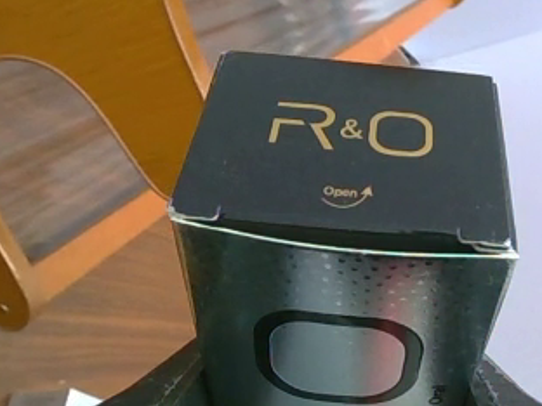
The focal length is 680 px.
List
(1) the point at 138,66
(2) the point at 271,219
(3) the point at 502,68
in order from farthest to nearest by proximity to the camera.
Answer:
(3) the point at 502,68, (1) the point at 138,66, (2) the point at 271,219

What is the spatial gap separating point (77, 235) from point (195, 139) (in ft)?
0.992

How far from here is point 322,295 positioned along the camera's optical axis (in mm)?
93

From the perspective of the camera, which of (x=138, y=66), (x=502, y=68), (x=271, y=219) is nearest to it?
(x=271, y=219)

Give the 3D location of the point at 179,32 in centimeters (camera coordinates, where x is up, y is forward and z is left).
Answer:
(5.7, 23.8, 3.0)

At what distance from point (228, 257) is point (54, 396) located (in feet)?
0.920

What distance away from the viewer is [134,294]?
0.443 metres

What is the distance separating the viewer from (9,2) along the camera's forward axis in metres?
0.260

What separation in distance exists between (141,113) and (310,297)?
6.94 inches

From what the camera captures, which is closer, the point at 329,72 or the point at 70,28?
the point at 329,72

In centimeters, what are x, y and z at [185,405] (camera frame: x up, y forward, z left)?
(-3.1, 10.4, 1.3)

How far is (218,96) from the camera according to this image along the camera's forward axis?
0.105m

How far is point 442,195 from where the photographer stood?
8.8 cm

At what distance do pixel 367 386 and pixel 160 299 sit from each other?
0.367 metres

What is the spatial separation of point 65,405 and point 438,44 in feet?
2.718

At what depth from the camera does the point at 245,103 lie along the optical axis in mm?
103

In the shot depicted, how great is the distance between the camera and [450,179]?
0.090 meters

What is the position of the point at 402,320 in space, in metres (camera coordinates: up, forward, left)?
(-0.017, 0.094, -0.019)

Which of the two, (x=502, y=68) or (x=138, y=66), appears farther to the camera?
(x=502, y=68)

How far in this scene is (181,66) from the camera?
0.241 m

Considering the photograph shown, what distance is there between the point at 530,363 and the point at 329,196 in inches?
33.21

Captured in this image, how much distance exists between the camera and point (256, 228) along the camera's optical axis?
8.7 cm
